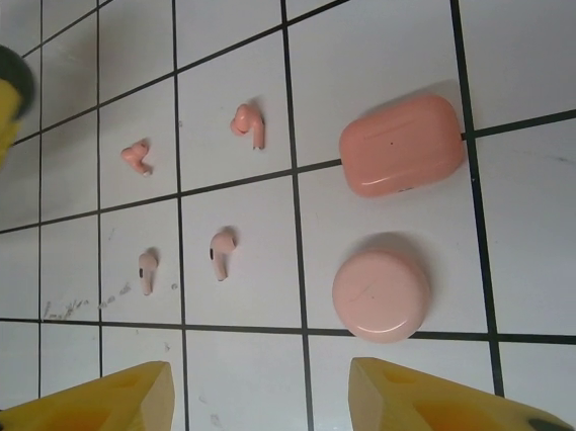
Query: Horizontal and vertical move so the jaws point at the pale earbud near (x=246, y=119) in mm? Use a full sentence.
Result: Move 6 mm left and 21 mm up to align with the pale earbud near (x=246, y=119).
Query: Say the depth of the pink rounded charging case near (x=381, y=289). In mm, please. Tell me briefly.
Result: Around 202 mm.
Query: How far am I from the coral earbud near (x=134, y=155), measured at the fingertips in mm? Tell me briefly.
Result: Estimated at 272 mm.
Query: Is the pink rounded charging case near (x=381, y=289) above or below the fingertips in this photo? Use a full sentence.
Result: In the photo, the pink rounded charging case near (x=381, y=289) is above the fingertips.
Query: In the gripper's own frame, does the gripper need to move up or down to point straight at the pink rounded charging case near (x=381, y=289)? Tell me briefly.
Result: It's down.
